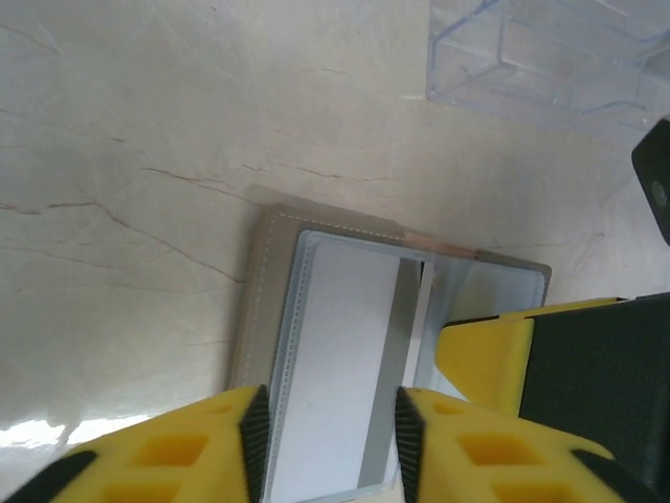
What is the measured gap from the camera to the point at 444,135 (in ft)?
0.548

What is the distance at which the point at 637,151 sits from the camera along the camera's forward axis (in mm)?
160

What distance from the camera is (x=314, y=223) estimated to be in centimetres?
13.6

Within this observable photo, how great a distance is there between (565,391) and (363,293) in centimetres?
6.6

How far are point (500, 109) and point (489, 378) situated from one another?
0.396 ft

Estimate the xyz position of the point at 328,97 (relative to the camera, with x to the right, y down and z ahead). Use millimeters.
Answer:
(0, -52, 137)

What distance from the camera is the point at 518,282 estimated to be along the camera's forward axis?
0.609 feet

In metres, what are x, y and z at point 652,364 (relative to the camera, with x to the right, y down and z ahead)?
(0.082, 0.028, 0.102)

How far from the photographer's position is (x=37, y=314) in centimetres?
10.2

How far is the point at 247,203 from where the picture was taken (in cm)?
12.7

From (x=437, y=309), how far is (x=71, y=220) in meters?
0.125

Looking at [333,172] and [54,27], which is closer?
[54,27]

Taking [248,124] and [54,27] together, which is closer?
[54,27]

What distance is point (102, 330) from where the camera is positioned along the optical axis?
11.0 centimetres

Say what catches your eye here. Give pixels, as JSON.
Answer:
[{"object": "clear tray", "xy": [544, 52]}]

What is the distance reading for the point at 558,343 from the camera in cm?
11.3

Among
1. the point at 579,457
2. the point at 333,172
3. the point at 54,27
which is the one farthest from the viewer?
the point at 333,172

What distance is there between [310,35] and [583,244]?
0.637ft
